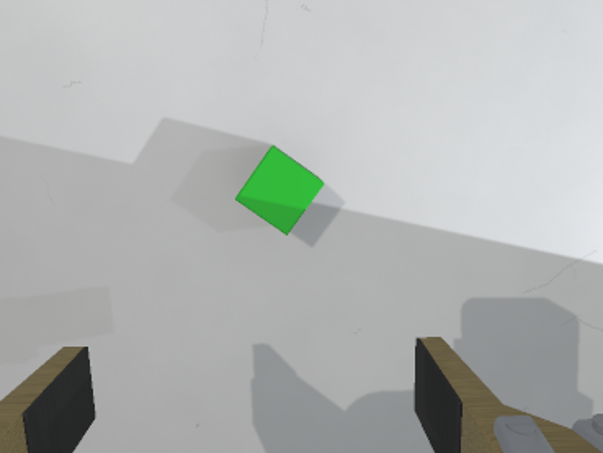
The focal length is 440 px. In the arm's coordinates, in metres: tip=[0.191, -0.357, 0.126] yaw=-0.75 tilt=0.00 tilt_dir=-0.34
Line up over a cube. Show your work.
Cube: at (280, 190)
Where the gripper would land: (265, 270)
Gap right in the image ≈ 0.008 m
Gap up in the image ≈ 0.041 m
Image right, in the arm's axes = (cos(yaw), sin(yaw)) = (cos(-0.75), sin(-0.75)) = (0.732, -0.682)
Image up, in the arm's axes = (-sin(yaw), cos(yaw)) = (0.682, 0.732)
Move = gap right * image right + gap up * image up = 0.008 * (0.732, -0.682) + 0.041 * (0.682, 0.732) = (0.034, 0.025) m
New position = tip + move = (0.191, -0.357) + (0.034, 0.025) = (0.225, -0.332) m
Distance to move = sqrt(0.034^2 + 0.025^2) = 0.042 m
Lined up before moving (within 0.02 m)? 0.042 >= 0.02, so no
